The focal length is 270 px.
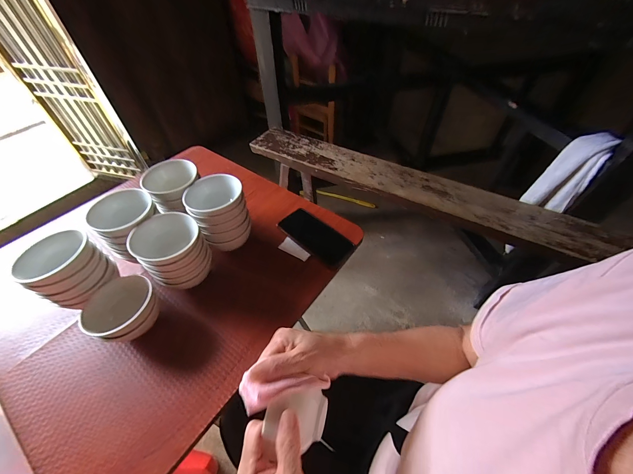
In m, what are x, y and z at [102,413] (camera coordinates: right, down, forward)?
(-0.294, 0.241, 0.365)

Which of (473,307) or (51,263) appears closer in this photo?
(51,263)

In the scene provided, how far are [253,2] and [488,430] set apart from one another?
94.1 cm

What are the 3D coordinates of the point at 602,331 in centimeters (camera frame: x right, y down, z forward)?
(19.7, 6.6, 18.3)

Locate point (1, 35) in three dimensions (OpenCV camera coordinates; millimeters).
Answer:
(-1124, -719, 948)

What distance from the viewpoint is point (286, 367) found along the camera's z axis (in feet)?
0.92

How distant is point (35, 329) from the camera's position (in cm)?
44.0

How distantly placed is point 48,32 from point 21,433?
121.0 centimetres

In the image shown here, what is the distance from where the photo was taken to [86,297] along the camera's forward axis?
1.357 feet

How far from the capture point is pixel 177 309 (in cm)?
44.8

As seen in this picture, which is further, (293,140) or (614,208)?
(293,140)

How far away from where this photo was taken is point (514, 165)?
1248mm

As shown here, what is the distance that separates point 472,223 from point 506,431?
0.51 metres

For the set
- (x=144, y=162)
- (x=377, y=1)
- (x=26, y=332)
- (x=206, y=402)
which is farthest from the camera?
(x=144, y=162)

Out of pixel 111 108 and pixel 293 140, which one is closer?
pixel 293 140

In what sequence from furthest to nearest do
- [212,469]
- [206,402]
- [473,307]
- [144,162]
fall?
1. [144,162]
2. [473,307]
3. [212,469]
4. [206,402]

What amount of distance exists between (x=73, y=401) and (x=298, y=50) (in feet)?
4.90

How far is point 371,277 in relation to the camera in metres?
1.12

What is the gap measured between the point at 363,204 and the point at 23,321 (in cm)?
122.6

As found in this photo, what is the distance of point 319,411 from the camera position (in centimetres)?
29.7

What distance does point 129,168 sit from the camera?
1271 mm

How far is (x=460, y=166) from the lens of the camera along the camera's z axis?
4.188 ft

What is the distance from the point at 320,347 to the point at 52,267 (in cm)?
40.2
